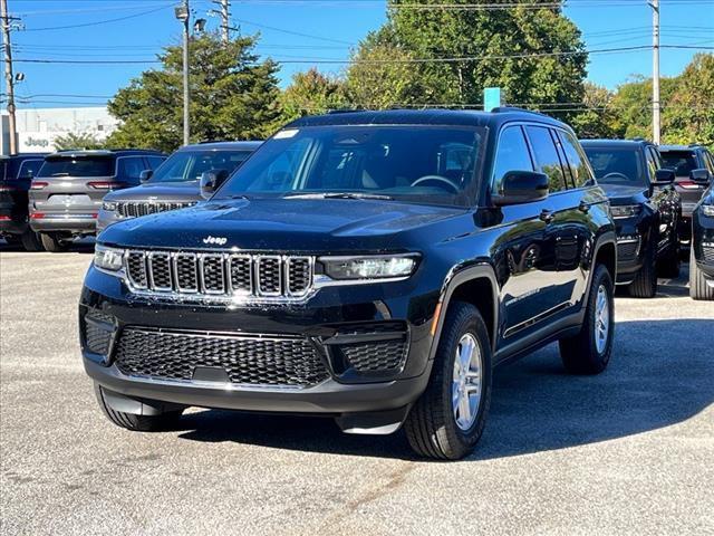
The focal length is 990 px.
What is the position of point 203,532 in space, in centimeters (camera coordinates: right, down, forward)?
(-65, 112, 418)

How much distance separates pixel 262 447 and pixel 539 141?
3.01 metres

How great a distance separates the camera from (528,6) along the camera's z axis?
66.9 m

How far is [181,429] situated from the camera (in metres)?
5.87

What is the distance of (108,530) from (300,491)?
0.92 meters

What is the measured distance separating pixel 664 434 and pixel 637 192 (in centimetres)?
645

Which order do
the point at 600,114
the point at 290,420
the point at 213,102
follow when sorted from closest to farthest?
the point at 290,420
the point at 213,102
the point at 600,114

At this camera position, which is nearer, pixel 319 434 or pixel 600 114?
pixel 319 434

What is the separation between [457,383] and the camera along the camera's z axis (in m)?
5.08

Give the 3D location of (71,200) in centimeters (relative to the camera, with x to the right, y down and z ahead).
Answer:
(-506, -120, 1755)

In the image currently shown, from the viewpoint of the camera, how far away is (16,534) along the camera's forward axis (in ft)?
13.8

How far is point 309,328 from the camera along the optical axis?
4.51m

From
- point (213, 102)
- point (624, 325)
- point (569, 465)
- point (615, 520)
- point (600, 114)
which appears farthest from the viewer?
point (600, 114)

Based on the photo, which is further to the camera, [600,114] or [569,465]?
[600,114]

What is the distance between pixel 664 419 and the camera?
20.1 feet

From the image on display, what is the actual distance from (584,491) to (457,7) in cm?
6440

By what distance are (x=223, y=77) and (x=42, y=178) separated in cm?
3065

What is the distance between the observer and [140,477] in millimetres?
4953

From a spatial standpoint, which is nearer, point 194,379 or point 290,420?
point 194,379

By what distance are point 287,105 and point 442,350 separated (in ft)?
173

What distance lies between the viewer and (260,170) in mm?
6391

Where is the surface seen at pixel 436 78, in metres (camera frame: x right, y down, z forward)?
(5.33, -12.63, 66.00)

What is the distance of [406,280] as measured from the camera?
4.61m
